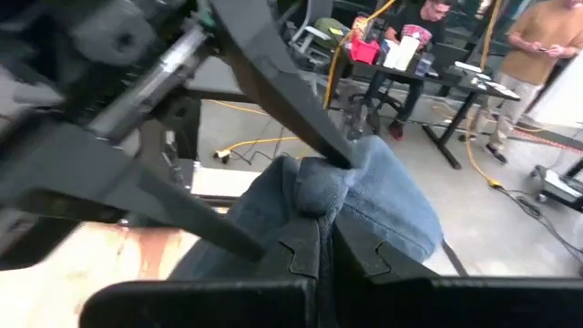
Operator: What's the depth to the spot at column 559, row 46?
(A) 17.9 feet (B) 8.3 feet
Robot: (B) 8.3 feet
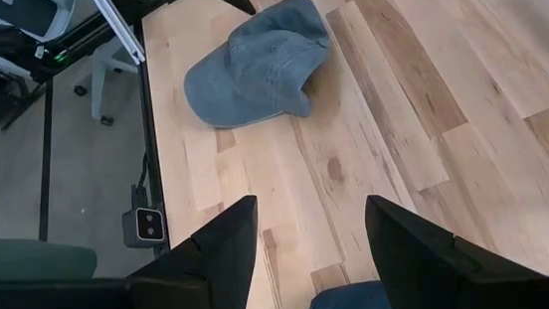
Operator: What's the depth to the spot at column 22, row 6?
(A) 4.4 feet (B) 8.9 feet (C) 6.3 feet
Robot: (A) 4.4 feet
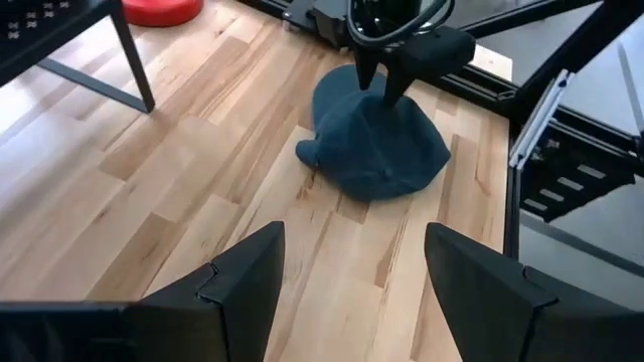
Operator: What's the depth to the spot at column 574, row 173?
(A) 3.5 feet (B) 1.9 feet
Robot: (B) 1.9 feet
